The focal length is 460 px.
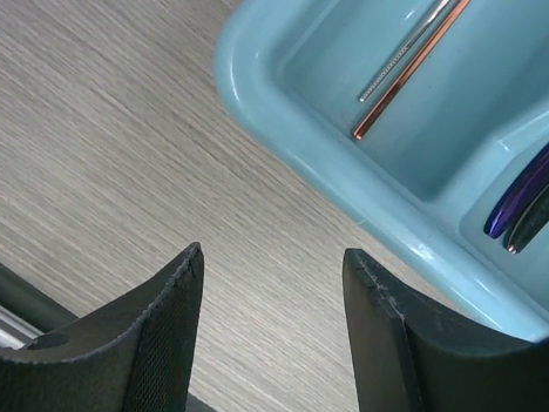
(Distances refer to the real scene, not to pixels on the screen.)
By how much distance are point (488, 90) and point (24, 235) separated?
28.6cm

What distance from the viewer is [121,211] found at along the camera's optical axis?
27.4 centimetres

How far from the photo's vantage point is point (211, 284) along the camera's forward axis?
286 millimetres

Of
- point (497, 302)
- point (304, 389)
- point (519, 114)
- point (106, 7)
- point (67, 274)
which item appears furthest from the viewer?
point (304, 389)

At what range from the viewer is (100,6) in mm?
252

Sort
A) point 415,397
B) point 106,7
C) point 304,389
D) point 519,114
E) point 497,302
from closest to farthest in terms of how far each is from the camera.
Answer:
point 415,397
point 497,302
point 519,114
point 106,7
point 304,389

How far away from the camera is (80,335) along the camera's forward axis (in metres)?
0.081

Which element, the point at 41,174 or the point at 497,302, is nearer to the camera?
the point at 497,302

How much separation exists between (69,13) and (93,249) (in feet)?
0.439

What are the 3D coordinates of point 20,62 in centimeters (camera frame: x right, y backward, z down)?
(-14.0, -25.5, -7.9)

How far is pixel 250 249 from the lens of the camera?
283mm

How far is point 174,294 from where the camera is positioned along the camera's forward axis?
0.107 metres

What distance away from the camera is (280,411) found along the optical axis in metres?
0.306

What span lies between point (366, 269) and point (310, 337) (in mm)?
188

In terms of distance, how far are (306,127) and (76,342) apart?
0.406 ft

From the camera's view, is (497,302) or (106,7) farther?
(106,7)

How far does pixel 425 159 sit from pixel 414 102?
3.3 centimetres

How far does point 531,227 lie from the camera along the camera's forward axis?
28.2 centimetres

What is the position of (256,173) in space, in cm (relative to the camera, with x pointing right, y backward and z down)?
(-1.1, -27.4, -2.0)

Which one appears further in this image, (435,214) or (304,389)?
(304,389)

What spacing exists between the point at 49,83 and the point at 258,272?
162 mm

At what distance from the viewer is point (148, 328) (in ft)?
0.290

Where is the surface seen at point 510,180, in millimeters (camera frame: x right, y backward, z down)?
(146, -278, -16)
